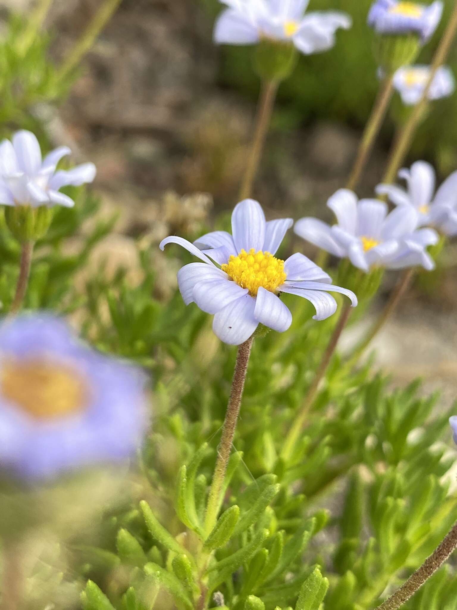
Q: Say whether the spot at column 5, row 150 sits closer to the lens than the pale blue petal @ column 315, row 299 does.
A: No
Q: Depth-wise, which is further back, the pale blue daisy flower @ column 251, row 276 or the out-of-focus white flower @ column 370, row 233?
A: out-of-focus white flower
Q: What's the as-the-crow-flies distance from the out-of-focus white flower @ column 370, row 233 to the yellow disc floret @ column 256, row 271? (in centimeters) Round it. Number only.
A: 6
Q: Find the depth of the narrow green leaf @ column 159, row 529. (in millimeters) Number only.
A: 149
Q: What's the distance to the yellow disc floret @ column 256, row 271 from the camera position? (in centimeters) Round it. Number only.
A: 15
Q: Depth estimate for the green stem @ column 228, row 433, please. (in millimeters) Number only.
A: 145
